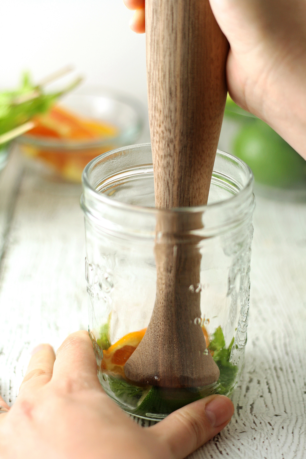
Q1. Can you estimate how long the blurred glass bowl seen at (x=87, y=148) is? Use inches.
A1. About 4.4 inches

Q2. Measure the jar rim seen at (x=168, y=211) for me, longest side. Use inches.
A2. About 3.3 inches

Q3. Which object lies further away from the lens, the jar rim seen at (x=168, y=211) or the orange slice seen at (x=126, y=351)?
A3. The orange slice

Q4. How far is the blurred glass bowl seen at (x=87, y=148) located from the glass mason jar seen at (x=138, y=276)? Use inches.
A4. About 11.2 inches

Q5. how wide is the glass mason jar seen at (x=138, y=276), more than 2.4 inches?
A5. Yes

Q6. Depth of the glass mason jar seen at (x=138, y=276) from the viewer? Use inches.
A6. About 14.3 inches

Q7. Figure out whether the green lime seen at (x=166, y=400) or the blurred glass bowl seen at (x=87, y=148) is nearer the camera.
A7. The green lime

